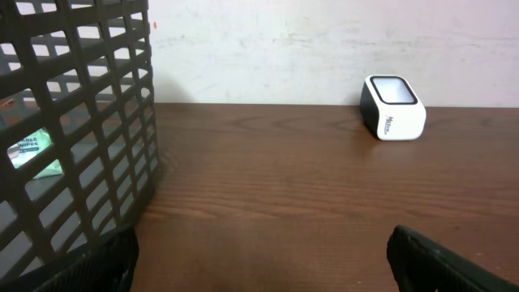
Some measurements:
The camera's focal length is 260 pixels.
<question>Should the jaws be shifted right to match up with the teal packet at (36,142)?</question>
<answer>nope</answer>
<question>How much more forward travel do the fingers need to be level with the white barcode scanner at (392,106)? Give it in centimeters. Use a full sentence.</question>
<answer>The remaining forward travel before the fingers are even with the white barcode scanner at (392,106) is 36.7cm.</answer>
<question>The white barcode scanner at (392,106): left or right of the hand? Use a full sentence.</question>
<answer>The white barcode scanner at (392,106) lies to the gripper's right.</answer>
<question>How far is it, along the gripper's heading, from the fingertips to the teal packet at (36,142)? Give it in centimeters. Use a full sentence.</question>
<answer>The approach-axis offset between the TCP and the teal packet at (36,142) is 23.5cm.</answer>
